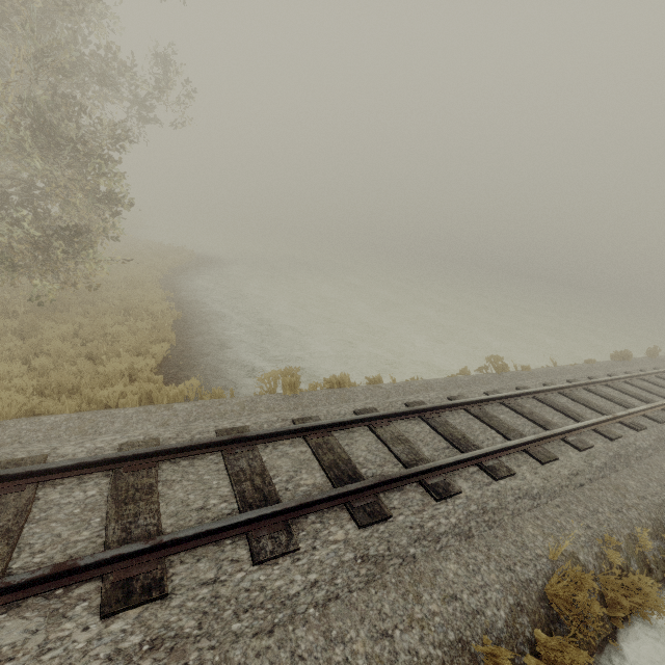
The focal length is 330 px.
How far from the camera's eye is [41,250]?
897 cm

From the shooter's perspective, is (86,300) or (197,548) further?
(86,300)

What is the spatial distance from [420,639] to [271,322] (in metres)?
12.3

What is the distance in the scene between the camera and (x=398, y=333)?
1725 cm

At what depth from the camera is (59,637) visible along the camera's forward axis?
2852mm

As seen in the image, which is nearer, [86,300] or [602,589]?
[602,589]

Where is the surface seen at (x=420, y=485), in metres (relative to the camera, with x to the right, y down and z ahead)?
(1.41, 2.45, 5.32)

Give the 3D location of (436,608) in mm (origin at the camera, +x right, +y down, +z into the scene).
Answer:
(1171, 3094, 3729)

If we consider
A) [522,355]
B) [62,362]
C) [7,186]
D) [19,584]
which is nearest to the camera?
[19,584]

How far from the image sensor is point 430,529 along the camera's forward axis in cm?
461

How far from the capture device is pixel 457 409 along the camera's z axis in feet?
25.7

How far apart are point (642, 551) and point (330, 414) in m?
5.54

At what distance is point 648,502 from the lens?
20.1 ft

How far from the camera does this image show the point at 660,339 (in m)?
29.4

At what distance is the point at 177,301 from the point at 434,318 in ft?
51.6

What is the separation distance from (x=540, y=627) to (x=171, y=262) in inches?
895

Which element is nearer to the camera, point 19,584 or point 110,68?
point 19,584

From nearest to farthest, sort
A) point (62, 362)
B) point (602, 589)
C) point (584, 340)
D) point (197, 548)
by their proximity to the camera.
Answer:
point (197, 548)
point (602, 589)
point (62, 362)
point (584, 340)

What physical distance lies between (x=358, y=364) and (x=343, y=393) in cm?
411

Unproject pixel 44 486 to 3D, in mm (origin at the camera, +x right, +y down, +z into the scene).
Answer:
(-3638, 1947, 4195)

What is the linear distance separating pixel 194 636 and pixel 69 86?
14438mm

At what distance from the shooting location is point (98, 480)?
4410mm
